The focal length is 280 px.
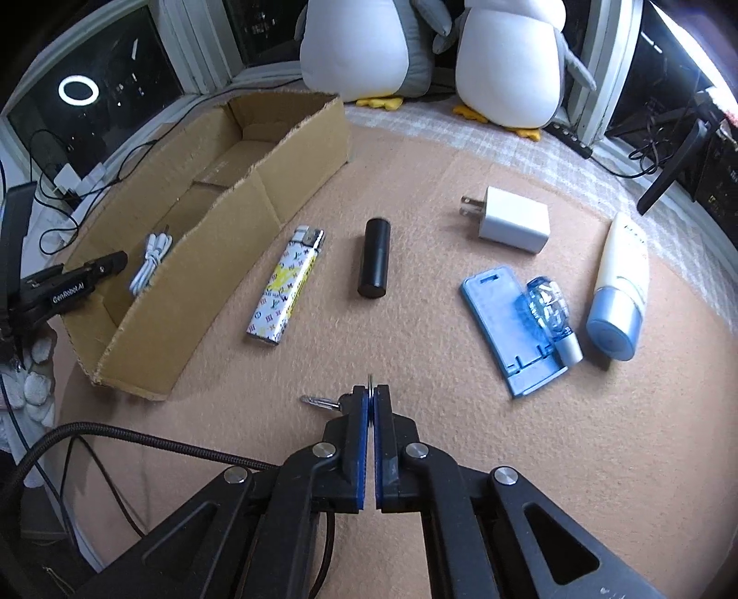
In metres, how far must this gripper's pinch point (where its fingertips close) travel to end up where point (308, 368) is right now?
0.046

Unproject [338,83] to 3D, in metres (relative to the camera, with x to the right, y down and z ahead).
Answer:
(-0.038, -0.279, 0.248)

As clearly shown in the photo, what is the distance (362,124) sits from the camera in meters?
0.257

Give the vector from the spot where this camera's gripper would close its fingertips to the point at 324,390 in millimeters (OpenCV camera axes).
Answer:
(-26, 2, 21)

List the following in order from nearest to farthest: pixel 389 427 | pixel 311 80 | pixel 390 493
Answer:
1. pixel 390 493
2. pixel 389 427
3. pixel 311 80

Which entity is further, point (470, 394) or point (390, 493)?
point (470, 394)

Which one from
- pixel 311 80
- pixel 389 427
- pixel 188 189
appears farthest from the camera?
pixel 311 80

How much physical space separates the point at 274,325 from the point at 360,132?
0.717 ft

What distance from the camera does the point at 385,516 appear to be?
0.397 ft

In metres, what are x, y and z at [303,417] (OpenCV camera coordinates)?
(-0.036, 0.053, 0.145)

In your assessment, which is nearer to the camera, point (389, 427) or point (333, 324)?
point (389, 427)

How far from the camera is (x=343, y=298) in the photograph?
0.171 m

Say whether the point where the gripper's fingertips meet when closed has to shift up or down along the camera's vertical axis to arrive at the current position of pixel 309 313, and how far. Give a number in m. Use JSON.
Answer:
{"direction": "up", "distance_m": 0.040}

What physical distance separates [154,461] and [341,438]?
161 mm

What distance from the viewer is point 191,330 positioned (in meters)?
0.153

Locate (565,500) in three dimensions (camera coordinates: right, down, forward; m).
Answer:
(0.113, 0.104, 0.110)

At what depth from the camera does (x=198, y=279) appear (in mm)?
140

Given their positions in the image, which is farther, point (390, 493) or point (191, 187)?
point (191, 187)

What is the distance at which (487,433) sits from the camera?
0.438 feet

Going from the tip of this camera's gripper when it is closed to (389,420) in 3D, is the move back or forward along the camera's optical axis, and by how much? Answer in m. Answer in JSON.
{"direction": "back", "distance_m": 0.036}

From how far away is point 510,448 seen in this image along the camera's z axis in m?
0.129

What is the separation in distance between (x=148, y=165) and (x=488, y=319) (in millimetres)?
324

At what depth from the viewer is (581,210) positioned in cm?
18.8

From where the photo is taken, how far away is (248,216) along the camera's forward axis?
0.504 ft

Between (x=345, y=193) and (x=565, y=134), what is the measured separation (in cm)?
28.9

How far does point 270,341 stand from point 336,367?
0.042 m

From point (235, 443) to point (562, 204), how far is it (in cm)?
30.5
